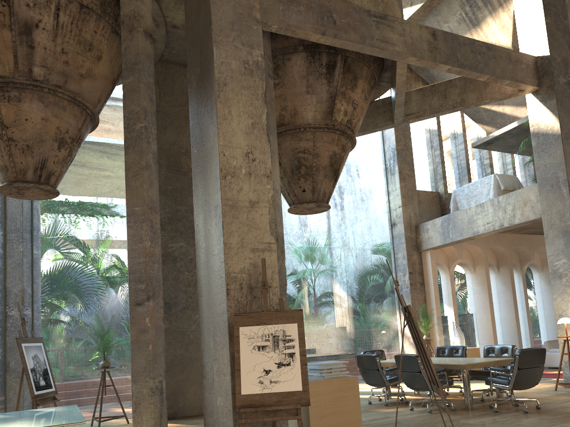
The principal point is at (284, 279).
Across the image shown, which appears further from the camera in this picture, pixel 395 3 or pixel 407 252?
pixel 407 252

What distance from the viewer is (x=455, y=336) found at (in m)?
45.9

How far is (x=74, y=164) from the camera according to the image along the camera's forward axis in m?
44.3

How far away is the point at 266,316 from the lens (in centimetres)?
488

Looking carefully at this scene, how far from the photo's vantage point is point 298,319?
4.86 metres

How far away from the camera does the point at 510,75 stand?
29.7 feet

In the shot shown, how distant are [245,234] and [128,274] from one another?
1.92m

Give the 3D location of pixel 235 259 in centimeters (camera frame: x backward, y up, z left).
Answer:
(-527, 21, 53)

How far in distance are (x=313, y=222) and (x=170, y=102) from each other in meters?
45.9

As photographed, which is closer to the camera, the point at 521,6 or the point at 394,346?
the point at 521,6

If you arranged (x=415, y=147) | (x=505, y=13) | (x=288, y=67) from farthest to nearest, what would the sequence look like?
(x=415, y=147), (x=505, y=13), (x=288, y=67)

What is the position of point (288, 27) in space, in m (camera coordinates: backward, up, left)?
(-7.05, 3.64, -0.04)

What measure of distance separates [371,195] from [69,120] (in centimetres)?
5225

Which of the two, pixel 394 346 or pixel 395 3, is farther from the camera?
pixel 394 346

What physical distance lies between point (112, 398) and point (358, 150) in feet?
128

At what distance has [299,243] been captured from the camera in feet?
177

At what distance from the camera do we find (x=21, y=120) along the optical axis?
6.68 metres

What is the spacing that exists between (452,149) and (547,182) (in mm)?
44186

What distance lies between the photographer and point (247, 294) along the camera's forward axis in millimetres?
5267

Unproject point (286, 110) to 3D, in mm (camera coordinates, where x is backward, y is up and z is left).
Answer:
(-8478, 2926, -24)

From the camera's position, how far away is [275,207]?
283 inches

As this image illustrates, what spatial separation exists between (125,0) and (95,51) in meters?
0.83

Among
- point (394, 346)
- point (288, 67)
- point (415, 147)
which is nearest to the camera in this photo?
point (288, 67)
